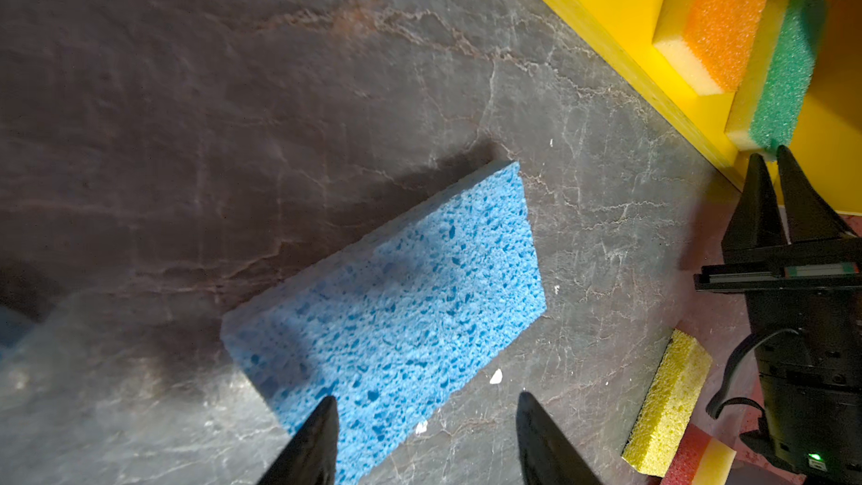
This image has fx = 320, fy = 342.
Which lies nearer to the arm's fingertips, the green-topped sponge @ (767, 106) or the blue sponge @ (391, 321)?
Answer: The blue sponge.
